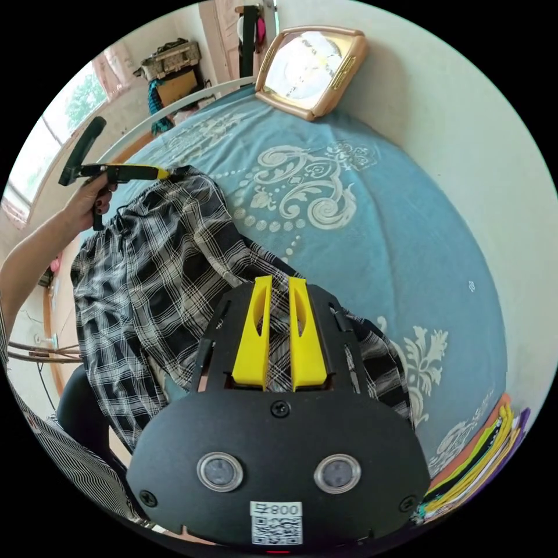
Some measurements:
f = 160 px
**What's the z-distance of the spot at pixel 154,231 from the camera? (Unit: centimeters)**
The spot at pixel 154,231 sits about 24.0 cm away.

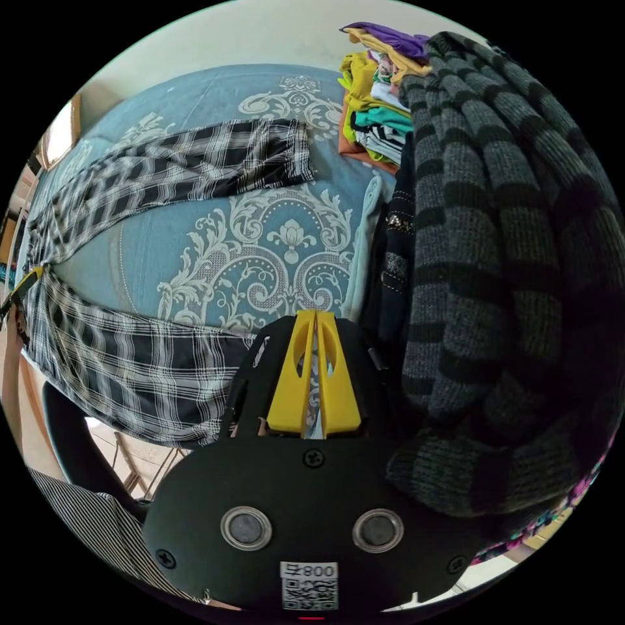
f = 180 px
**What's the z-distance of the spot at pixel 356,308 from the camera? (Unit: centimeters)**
The spot at pixel 356,308 sits about 20.5 cm away.

